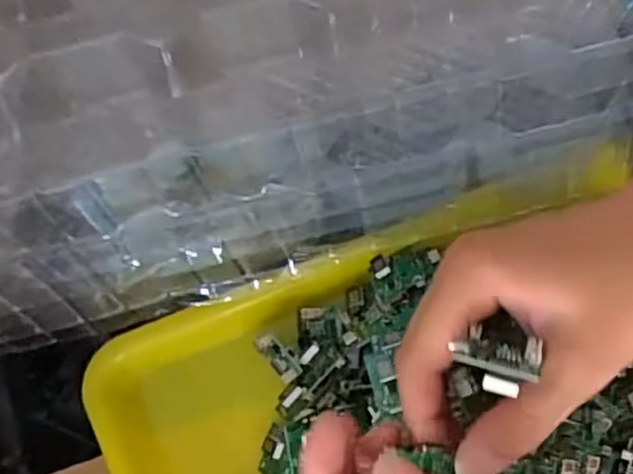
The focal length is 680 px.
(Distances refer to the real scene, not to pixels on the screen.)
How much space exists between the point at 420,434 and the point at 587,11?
0.239m

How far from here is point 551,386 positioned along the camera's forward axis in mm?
230

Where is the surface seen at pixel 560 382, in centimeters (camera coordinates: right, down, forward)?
(8.9, 5.3, 22.9)

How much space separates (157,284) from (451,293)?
171 millimetres

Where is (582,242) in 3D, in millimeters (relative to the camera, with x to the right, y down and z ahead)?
(97, 3, 234)

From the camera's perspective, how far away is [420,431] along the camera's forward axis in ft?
0.804

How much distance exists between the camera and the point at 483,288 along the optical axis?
23.7 cm

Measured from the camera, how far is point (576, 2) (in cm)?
34.7

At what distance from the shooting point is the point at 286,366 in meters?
0.372

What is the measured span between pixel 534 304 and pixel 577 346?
2.2 cm

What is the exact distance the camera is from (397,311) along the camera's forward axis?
0.361m

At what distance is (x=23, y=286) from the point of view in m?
0.349

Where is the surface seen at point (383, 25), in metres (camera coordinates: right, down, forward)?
(0.038, -0.105, 0.356)

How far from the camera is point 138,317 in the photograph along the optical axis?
1.241 ft

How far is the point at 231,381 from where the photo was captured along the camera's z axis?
1.299ft
